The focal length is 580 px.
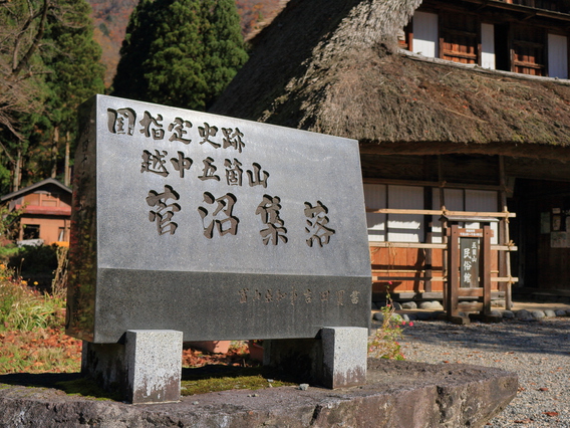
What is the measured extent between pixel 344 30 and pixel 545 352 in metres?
5.99

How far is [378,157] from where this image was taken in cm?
970

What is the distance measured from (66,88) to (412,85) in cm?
2047

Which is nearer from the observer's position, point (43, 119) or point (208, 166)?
point (208, 166)

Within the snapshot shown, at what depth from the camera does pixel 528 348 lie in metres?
6.68

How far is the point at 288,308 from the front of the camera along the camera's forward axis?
133 inches

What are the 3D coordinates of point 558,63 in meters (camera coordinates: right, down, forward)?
(5.61, -3.08, 11.68)

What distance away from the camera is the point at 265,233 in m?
3.37

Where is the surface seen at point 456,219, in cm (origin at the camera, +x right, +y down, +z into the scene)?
(270, 9, 903)

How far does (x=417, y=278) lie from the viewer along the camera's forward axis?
982 cm

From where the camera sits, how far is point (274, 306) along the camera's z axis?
3.32 m

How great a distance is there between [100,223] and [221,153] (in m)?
0.84

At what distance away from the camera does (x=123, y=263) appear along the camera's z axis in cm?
282

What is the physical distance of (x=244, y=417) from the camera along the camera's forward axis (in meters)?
2.60

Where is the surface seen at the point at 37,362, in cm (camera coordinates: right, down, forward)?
(-219, 131, 513)

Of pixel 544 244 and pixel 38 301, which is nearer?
pixel 38 301

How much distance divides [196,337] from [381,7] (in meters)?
8.19

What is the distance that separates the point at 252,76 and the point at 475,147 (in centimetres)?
611

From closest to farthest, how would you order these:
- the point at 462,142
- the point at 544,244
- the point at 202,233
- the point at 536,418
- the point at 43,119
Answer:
the point at 202,233 → the point at 536,418 → the point at 462,142 → the point at 544,244 → the point at 43,119

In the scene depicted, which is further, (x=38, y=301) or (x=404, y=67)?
(x=404, y=67)

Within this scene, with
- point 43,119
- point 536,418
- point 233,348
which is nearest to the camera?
point 536,418

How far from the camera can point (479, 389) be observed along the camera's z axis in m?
3.47

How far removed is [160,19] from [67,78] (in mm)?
4903
